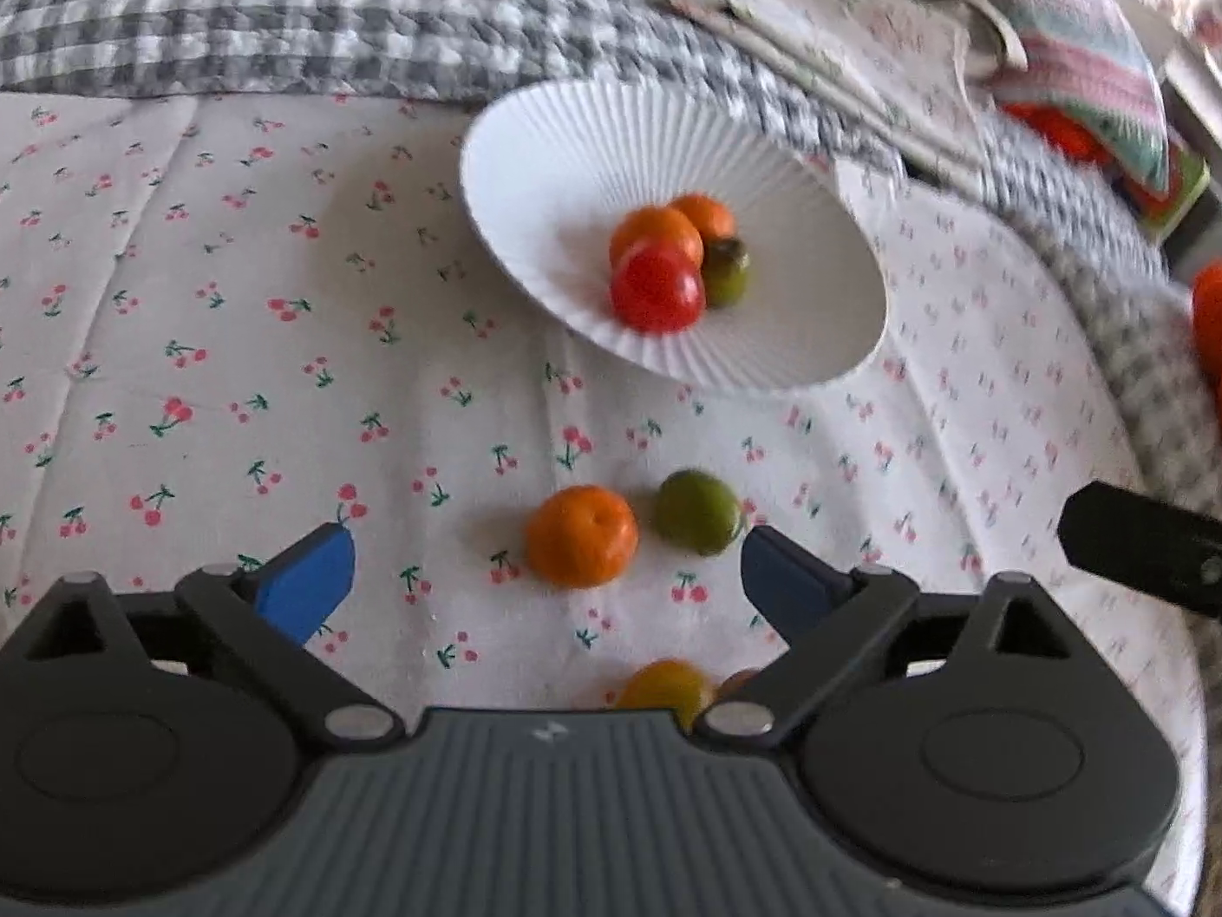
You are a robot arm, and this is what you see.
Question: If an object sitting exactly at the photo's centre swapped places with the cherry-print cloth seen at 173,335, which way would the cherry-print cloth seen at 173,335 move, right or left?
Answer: right

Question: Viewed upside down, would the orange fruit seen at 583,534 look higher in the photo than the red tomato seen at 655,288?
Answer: yes

